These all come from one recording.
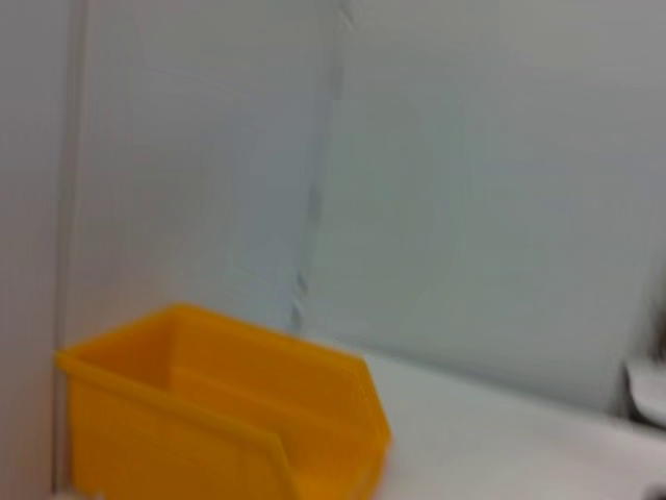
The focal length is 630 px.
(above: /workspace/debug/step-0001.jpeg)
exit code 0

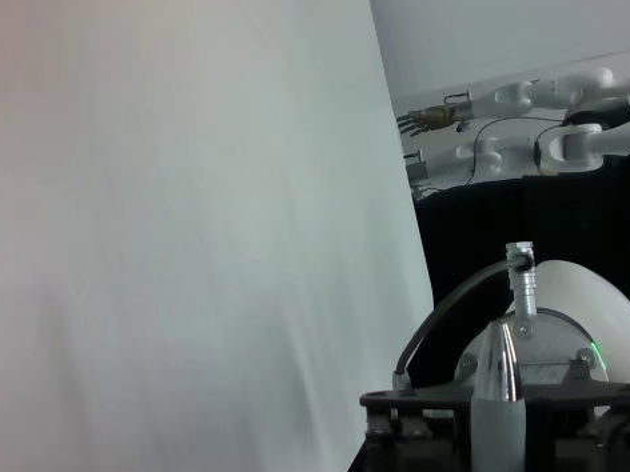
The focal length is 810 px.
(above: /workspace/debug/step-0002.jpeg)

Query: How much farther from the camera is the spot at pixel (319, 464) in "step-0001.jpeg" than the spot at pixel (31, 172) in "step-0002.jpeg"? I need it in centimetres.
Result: 21.5 cm
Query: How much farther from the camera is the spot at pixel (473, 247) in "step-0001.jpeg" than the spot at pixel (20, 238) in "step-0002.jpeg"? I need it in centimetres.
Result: 47.1 cm
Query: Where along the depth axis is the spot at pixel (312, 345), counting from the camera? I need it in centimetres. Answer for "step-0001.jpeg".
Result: roughly 52.2 cm
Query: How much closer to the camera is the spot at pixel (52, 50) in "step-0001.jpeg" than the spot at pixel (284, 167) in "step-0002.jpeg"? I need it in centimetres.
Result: 13.9 cm
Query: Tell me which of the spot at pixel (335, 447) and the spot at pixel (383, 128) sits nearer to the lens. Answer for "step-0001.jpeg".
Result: the spot at pixel (335, 447)
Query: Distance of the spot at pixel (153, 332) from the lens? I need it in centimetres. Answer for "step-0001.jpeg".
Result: roughly 53.4 cm
